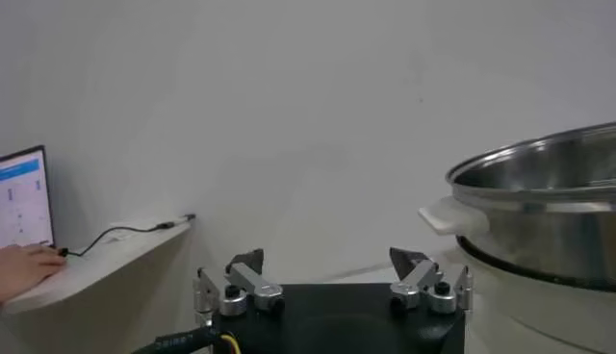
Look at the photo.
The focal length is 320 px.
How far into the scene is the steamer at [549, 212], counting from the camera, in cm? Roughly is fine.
Approximately 22 cm.
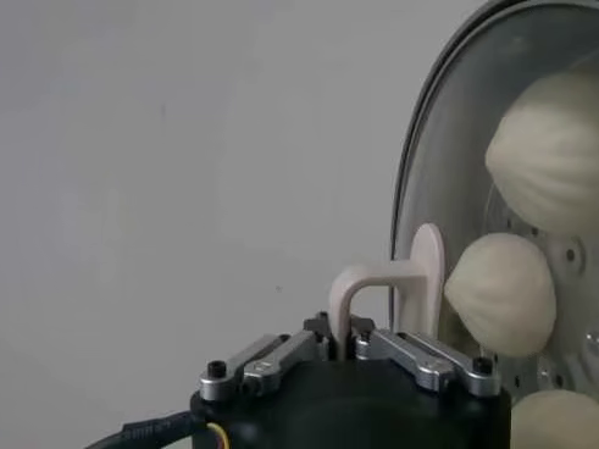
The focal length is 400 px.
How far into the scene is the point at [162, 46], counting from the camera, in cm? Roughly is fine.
Approximately 47 cm.
